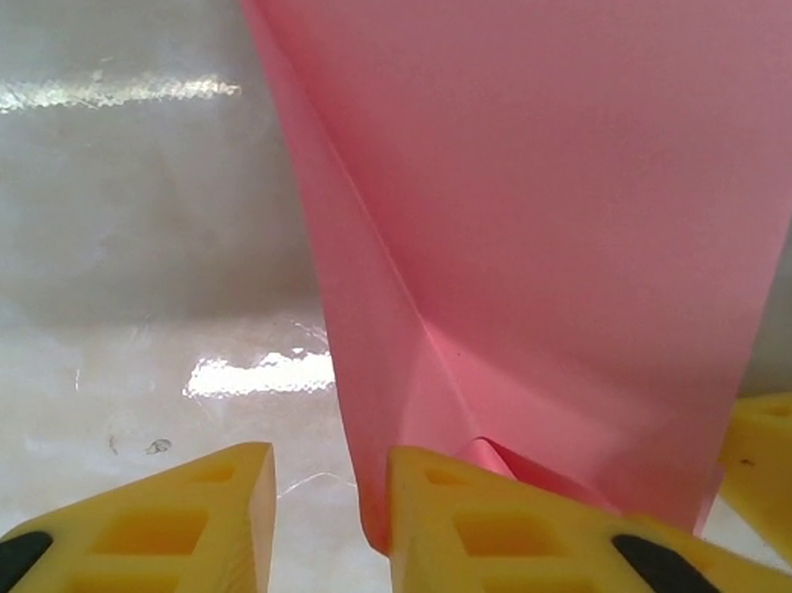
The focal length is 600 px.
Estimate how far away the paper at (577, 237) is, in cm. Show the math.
Real size ≈ 9.7 cm
Edges: (312, 237), (785, 237)
Size in the image = 785 - 312 = 473 px
Depth = focal length × real size / size in the image = 600 × 9.7 / 473 = 12.3 cm
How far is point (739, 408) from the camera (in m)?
0.12
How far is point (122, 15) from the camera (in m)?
0.10
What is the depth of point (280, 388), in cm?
12.9
